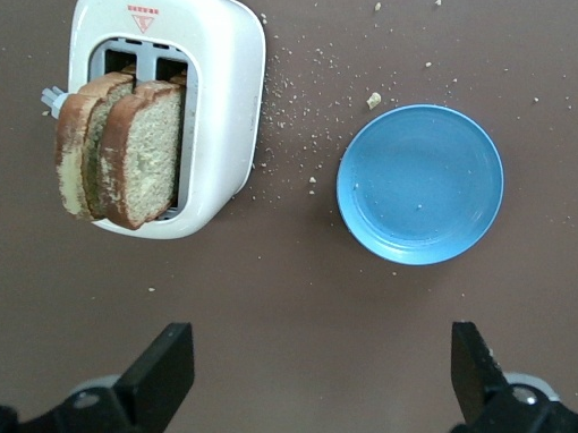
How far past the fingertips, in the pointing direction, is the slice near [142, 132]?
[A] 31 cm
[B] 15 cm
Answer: B
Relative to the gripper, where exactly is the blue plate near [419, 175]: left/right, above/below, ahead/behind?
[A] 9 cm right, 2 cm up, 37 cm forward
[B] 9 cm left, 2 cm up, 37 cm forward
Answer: A
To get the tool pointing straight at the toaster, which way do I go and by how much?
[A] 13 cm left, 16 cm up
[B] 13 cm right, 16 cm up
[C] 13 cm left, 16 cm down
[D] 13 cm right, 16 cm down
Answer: A
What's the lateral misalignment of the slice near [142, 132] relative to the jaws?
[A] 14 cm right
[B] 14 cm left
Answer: B
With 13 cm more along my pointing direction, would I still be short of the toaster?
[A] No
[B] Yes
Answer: B
